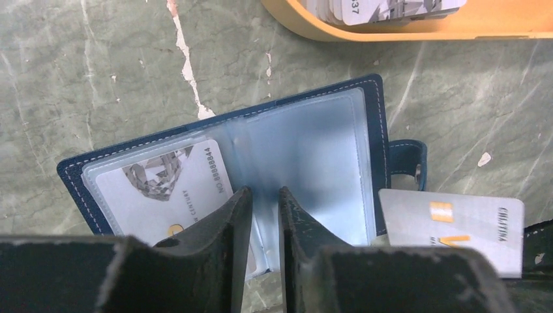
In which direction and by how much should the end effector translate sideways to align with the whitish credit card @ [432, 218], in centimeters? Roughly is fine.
Right by 8cm
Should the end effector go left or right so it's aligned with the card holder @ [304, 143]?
Right
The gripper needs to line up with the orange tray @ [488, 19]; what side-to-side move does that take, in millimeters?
Right by 116mm
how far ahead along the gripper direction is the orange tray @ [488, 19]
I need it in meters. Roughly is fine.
0.07m
